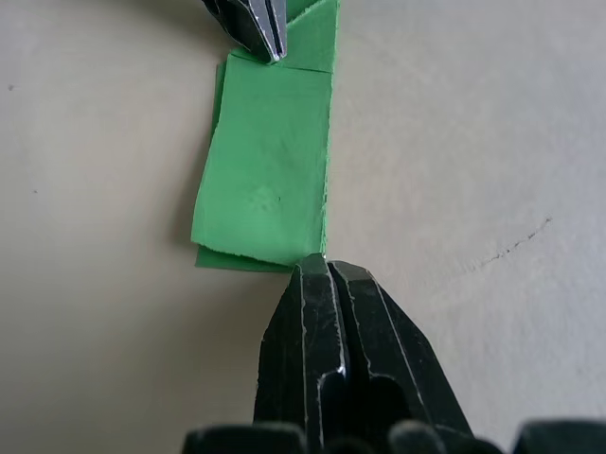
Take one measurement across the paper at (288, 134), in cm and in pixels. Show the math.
Physical size ≈ 3.7 cm
Edge pixels: (214, 131), (328, 137)
Size in the image = sqrt((328 - 214)^2 + (137 - 131)^2) = 114 px
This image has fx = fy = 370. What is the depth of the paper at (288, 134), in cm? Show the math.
Distance from the camera = focal length * physical size / size in the image = 370 * 3.7 / 114 = 12.0 cm
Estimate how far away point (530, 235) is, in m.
0.122
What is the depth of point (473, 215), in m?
0.122
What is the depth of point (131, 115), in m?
0.118
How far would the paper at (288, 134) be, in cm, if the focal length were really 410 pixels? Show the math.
Distance from the camera = focal length * physical size / size in the image = 410 * 3.7 / 114 = 13.3 cm
